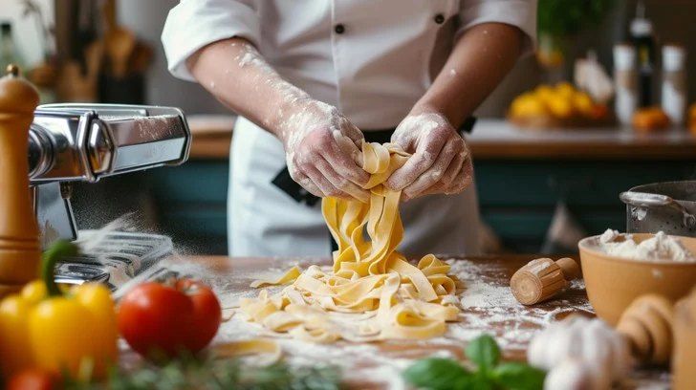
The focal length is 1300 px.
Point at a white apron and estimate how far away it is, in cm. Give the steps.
Pixel: (308, 225)
Endpoints: (229, 194), (478, 236)
Size in the image = √((478 − 229)² + (236 − 194)²) = 253 px
Real size ≈ 32.8 cm
Depth = focal length × real size / size in the image = 1300 × 32.8 / 253 = 168.5 cm
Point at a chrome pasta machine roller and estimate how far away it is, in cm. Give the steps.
Pixel: (96, 153)
Endpoints: (31, 184), (180, 111)
Size in the image = √((180 − 31)² + (184 − 111)²) = 166 px
Real size ≈ 15.9 cm
Depth = focal length × real size / size in the image = 1300 × 15.9 / 166 = 124.5 cm
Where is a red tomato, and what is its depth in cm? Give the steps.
Pixel: (169, 317)
Endpoints: (119, 322), (221, 313)
Size in the image = √((221 − 119)² + (322 − 313)²) = 102 px
Real size ≈ 9.0 cm
Depth = focal length × real size / size in the image = 1300 × 9.0 / 102 = 114.7 cm
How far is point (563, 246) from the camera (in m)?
2.26
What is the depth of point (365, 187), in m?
1.35
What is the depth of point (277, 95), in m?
1.40
